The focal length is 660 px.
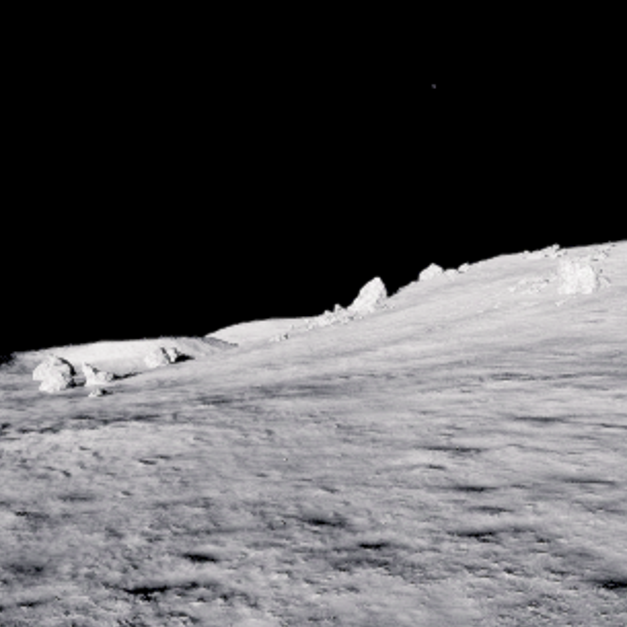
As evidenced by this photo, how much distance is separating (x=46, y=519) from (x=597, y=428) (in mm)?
10968

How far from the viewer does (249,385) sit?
3482 centimetres

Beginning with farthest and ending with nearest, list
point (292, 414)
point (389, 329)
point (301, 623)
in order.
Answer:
point (389, 329)
point (292, 414)
point (301, 623)

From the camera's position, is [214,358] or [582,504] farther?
[214,358]

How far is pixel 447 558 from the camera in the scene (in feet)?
24.5

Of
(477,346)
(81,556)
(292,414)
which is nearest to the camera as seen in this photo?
(81,556)

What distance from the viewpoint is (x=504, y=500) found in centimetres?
948

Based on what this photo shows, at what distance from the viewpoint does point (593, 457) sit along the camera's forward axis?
37.3 feet

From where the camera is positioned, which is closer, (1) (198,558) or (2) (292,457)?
(1) (198,558)

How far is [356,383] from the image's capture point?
1086 inches

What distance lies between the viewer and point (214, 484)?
12.7m

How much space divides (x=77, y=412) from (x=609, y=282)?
34.3 meters

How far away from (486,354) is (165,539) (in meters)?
23.6

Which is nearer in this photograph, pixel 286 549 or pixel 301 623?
pixel 301 623

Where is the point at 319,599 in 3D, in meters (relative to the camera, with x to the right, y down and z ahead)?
(0.07, 3.05, 6.66)

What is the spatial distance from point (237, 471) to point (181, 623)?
23.5ft

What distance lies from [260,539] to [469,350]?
26166 mm

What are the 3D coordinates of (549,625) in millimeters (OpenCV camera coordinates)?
(2115, 2813, 5536)

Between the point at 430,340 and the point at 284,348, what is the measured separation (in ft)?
55.2

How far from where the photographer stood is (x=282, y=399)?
25.3 m

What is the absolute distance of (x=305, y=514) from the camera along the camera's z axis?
32.5ft

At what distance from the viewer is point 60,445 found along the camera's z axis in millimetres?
20449

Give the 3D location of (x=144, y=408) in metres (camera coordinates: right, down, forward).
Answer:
(-7.63, 4.49, 29.82)
